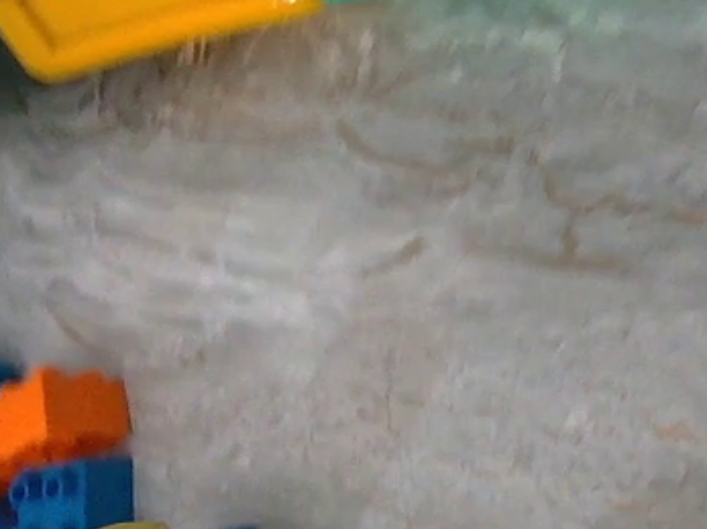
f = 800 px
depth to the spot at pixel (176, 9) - 10 inches
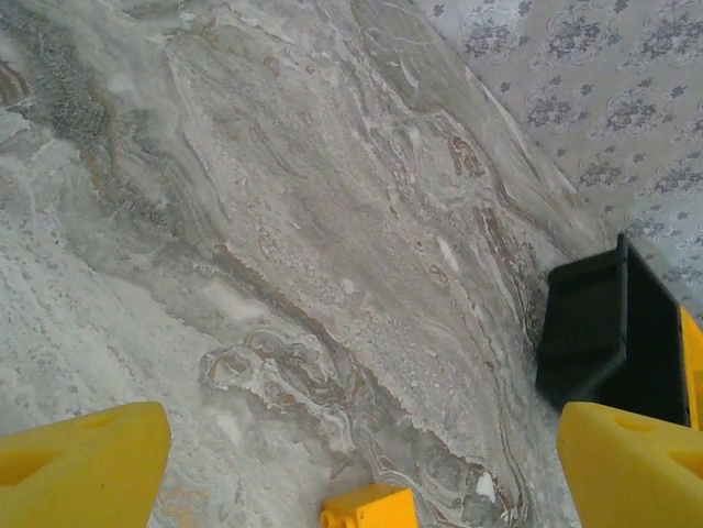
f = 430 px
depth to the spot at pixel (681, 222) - 22 inches
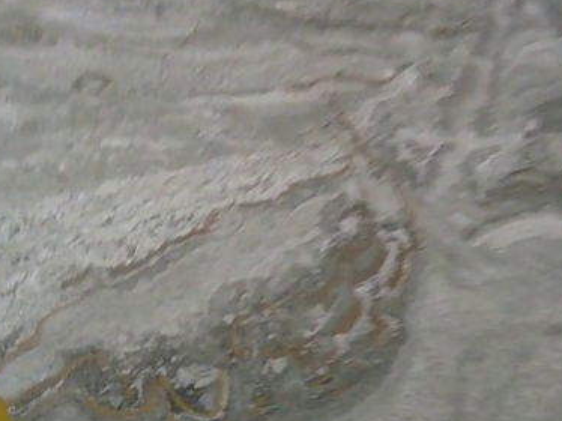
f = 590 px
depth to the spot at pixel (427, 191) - 8 inches
